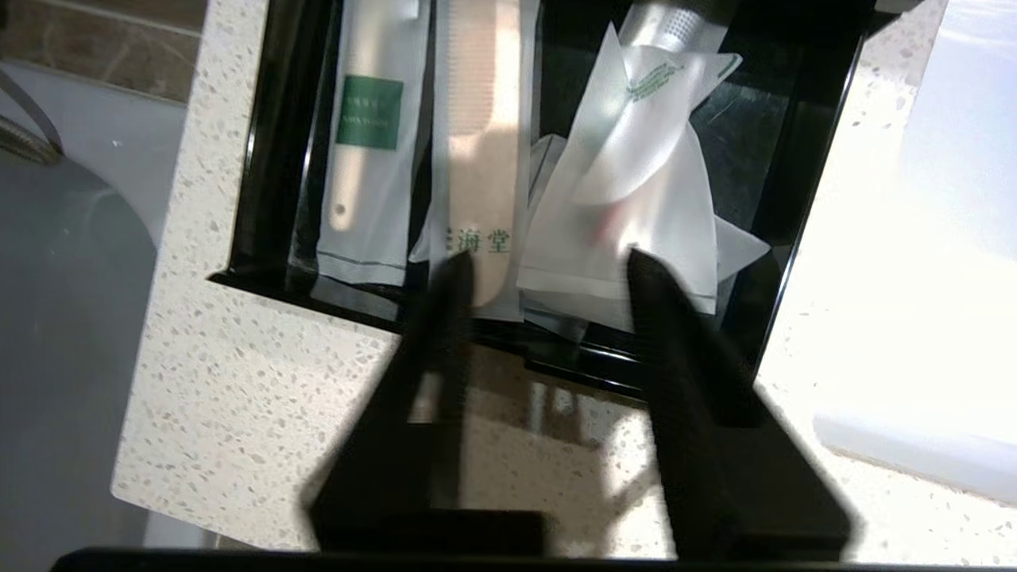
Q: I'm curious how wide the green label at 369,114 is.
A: I'd put it at 1.0 inches.
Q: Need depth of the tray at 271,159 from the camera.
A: Somewhere near 8.5 inches.
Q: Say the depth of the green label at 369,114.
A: The green label at 369,114 sits about 8.4 inches away.
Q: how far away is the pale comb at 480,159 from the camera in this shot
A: Somewhere near 7.8 inches.
